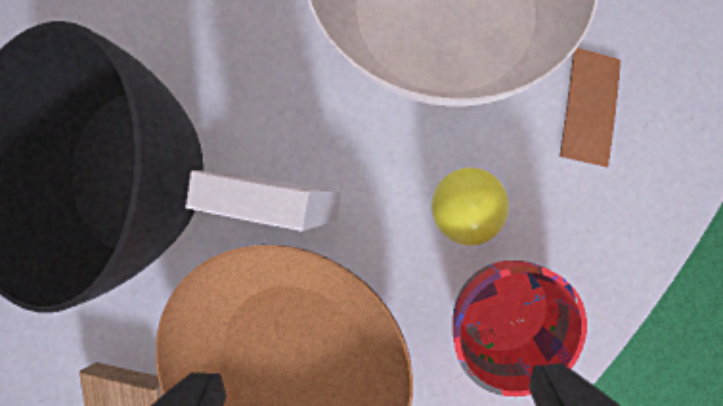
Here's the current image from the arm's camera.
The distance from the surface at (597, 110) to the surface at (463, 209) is 4.2 inches.
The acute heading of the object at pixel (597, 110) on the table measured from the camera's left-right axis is 79 deg.
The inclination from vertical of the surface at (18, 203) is 10 deg.
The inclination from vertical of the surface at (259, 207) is 90 deg.
